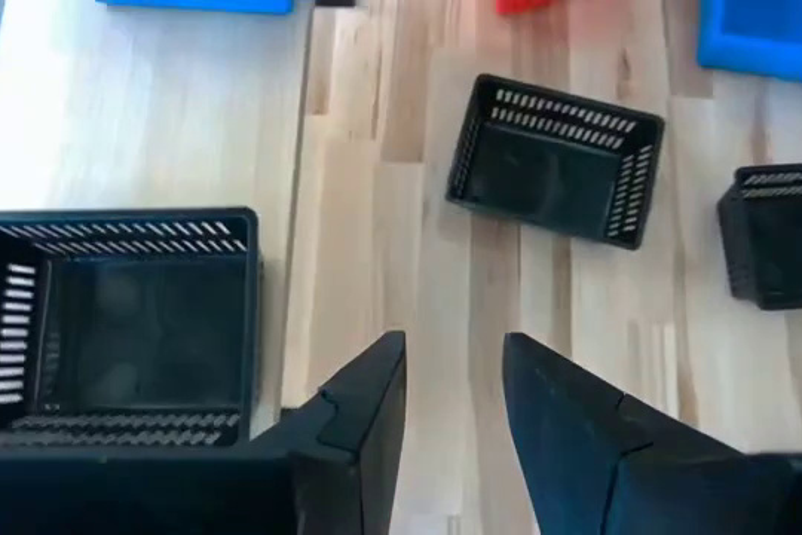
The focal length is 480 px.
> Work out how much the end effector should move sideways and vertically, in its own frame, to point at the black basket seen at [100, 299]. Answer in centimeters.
19.0 centimeters left / 5.0 centimeters down
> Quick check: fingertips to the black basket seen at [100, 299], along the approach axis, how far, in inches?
Approximately 5.9 inches
